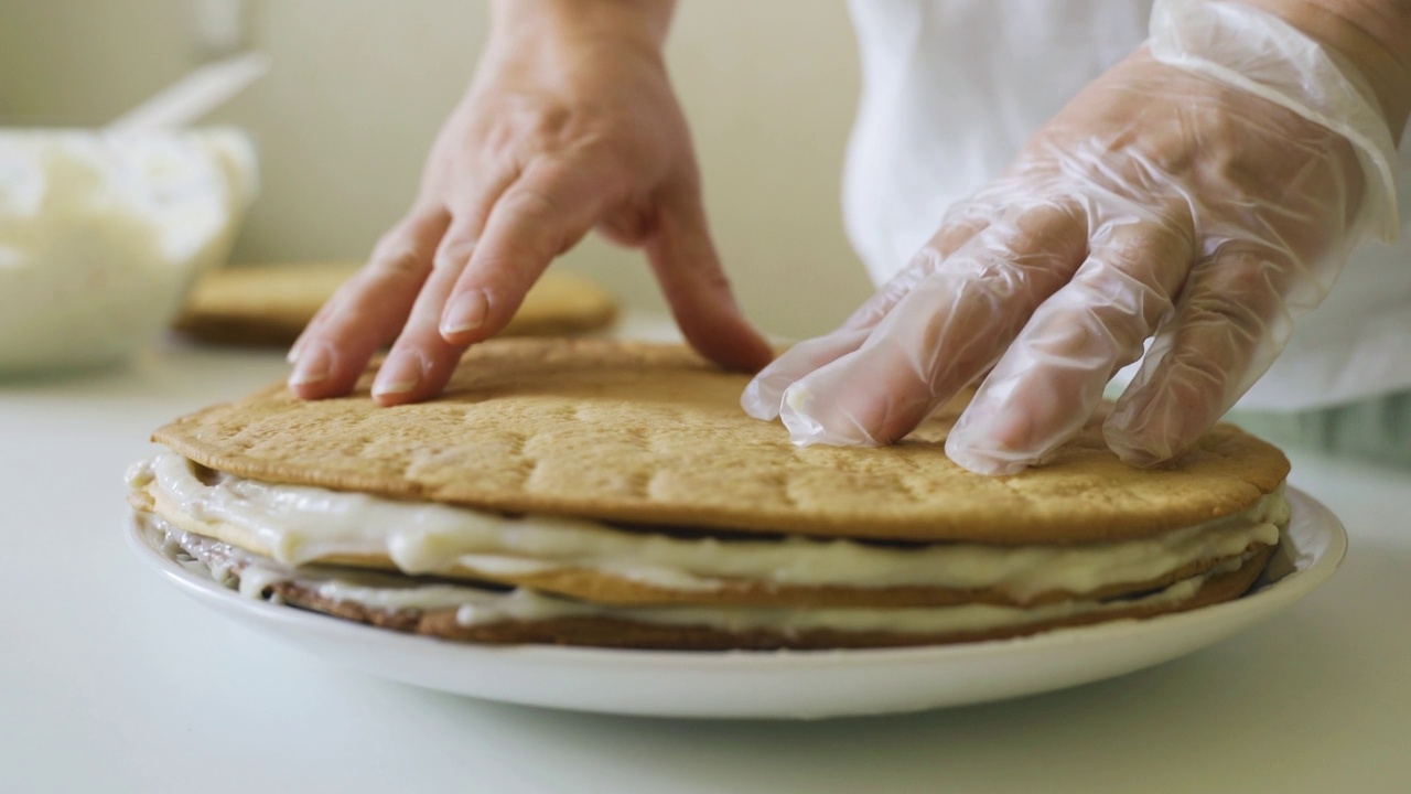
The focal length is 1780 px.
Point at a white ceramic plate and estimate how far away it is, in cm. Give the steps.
Pixel: (781, 667)
Endpoints: (162, 573), (1331, 573)
Apparent size = 1331 - 162 = 1169 px
Real size: about 26.0 cm
Depth = focal length * real size / apparent size = 1780 * 26.0 / 1169 = 39.6 cm
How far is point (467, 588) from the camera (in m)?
0.41
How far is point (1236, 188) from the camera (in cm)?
53.1
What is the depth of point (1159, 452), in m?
0.48
